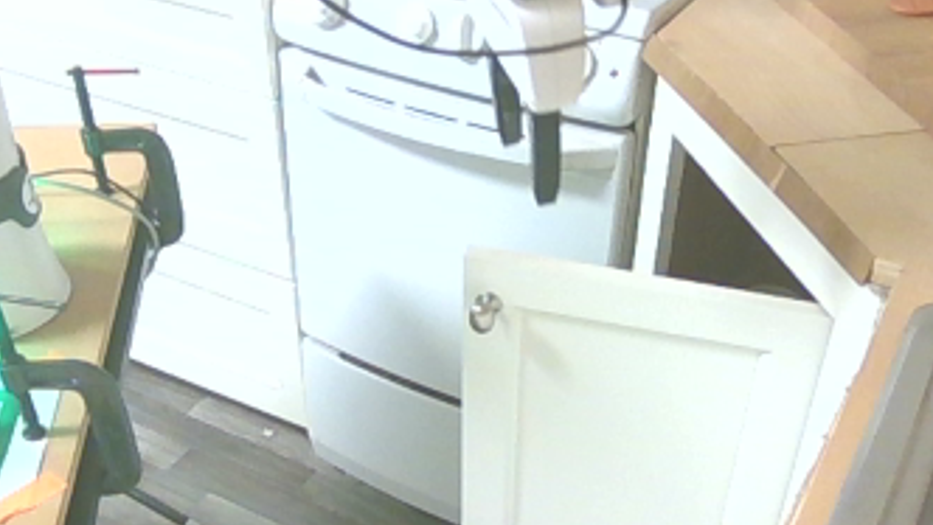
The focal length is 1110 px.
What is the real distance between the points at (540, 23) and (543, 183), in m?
0.154
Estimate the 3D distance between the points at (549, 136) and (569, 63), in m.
0.086
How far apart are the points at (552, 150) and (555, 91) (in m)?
0.085
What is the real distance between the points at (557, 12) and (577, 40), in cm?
2.3
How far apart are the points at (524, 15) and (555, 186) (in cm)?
16.6
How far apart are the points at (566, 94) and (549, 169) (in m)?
0.099
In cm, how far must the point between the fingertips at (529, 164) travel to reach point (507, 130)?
4.3
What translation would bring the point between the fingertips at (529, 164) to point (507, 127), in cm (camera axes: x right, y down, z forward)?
-1.8, -3.3, 2.1
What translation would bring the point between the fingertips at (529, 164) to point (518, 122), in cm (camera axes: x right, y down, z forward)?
-0.9, -3.8, 2.1
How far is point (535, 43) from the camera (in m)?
0.724
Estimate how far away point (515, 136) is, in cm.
91.8
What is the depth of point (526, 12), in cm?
71.7
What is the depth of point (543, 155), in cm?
82.7
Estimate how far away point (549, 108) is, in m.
0.796
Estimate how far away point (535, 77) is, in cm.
73.6
